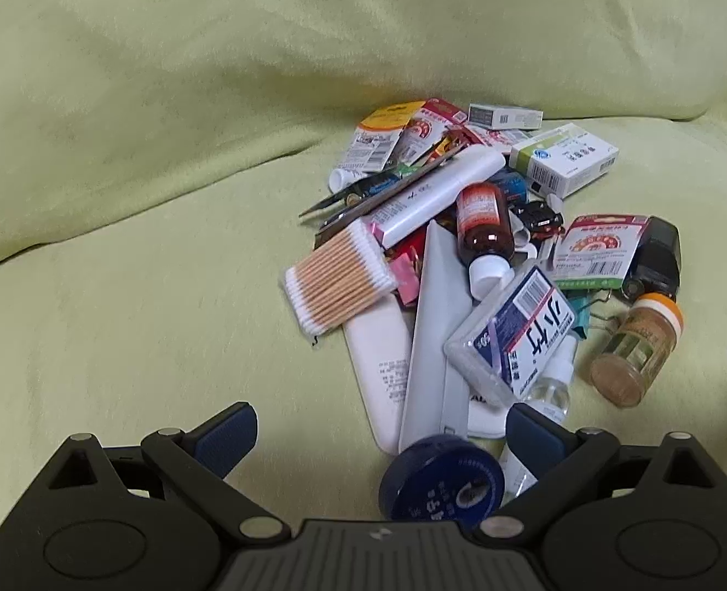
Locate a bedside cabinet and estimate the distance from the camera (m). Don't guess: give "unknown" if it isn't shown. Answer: unknown
Give me the depth of the surface at (x=301, y=162). [m] Answer: Roughly 0.477 m.
Tell me which of the surface at (x=254, y=134) and the brown medicine bottle sits nearer to the lens. Don't guess: give "unknown" if it isn't shown. Answer: The brown medicine bottle is the nearer one.
What's the camera's distance to the sofa backrest at pixel (x=327, y=36), in m? Don't guess: give "unknown" if it isn't shown. Answer: The camera is 0.398 m from the sofa backrest at pixel (x=327, y=36).
